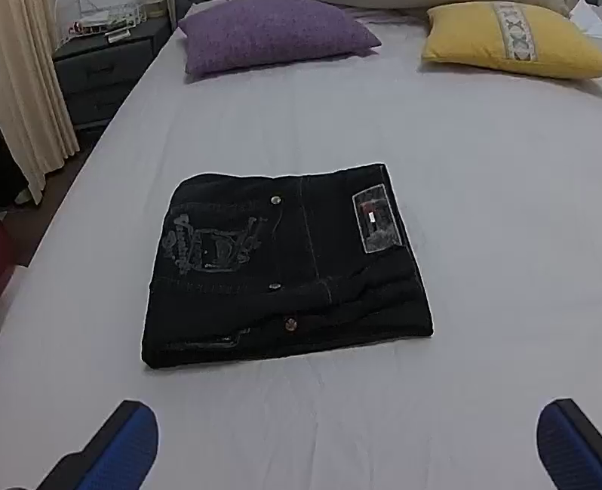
Q1. From the camera's point of view, which is nearer: point [474, 17] or point [102, 27]?
A1. point [474, 17]

Q2. whether point [308, 53] is farther from the viewer than point [10, 438]
A2. yes

Q3. Point [329, 246] — depth (millimeters)?
A3. around 403 millimeters

Q4. distance from camera to point [418, 36] (millimeters)?
A4. around 1010 millimeters

Q5. I want to know how far point [177, 140] is from the camera. Use millimeters.
A5. around 686 millimeters

Q6. Measure the straight-line distance from point [102, 27] to point [329, 246]. Use millimeters.
A6. around 1676 millimeters

Q7. How distant is point [10, 438] from point [474, 17] (millimeters)?
A7. around 1070 millimeters

